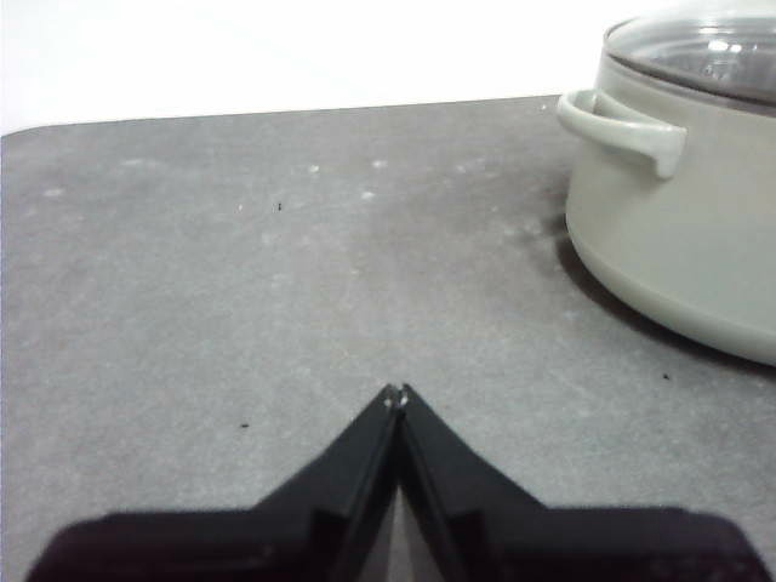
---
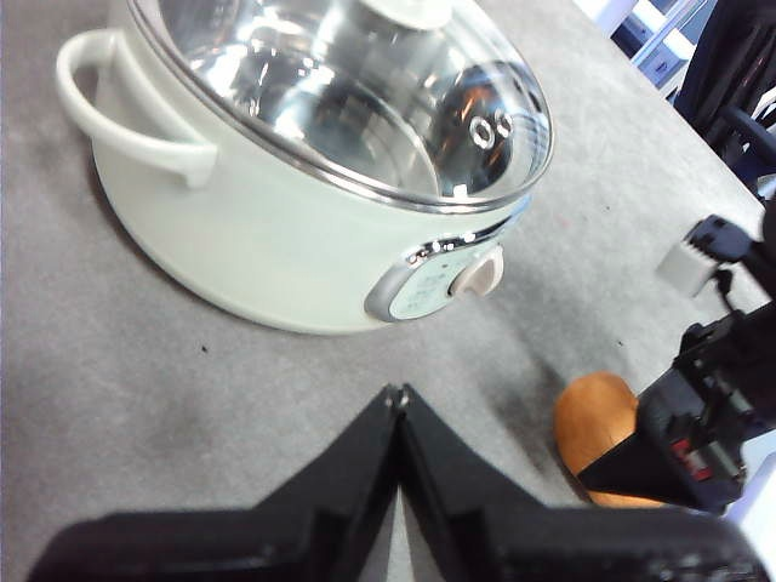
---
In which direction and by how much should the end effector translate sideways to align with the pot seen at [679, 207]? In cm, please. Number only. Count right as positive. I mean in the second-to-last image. 13.4
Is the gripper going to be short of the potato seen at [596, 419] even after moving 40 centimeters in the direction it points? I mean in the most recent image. no
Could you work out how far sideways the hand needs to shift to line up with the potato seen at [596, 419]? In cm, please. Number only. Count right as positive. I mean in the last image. 12.7
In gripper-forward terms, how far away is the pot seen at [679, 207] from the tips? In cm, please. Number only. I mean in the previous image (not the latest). 15.7
